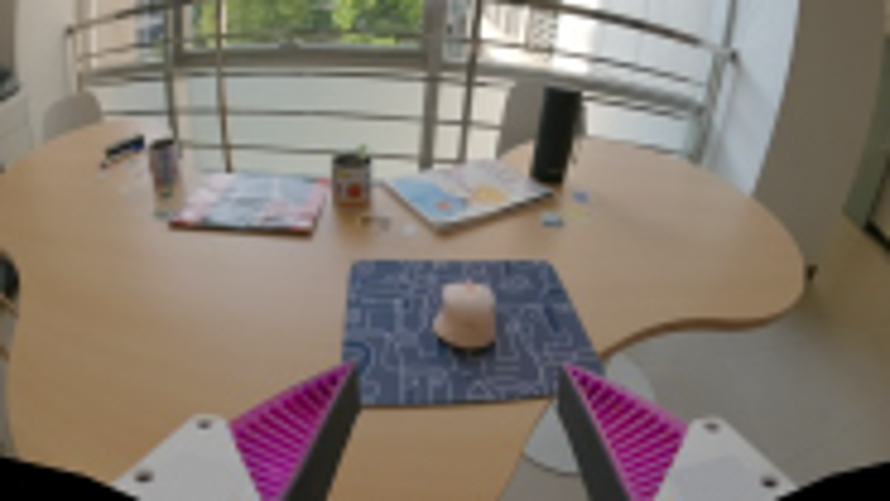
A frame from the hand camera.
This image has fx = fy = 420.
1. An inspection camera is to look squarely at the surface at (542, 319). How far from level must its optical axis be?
87 degrees
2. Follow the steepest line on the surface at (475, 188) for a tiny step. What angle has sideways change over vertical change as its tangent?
89 degrees
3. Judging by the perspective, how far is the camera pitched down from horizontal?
34 degrees
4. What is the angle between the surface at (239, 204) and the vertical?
89 degrees
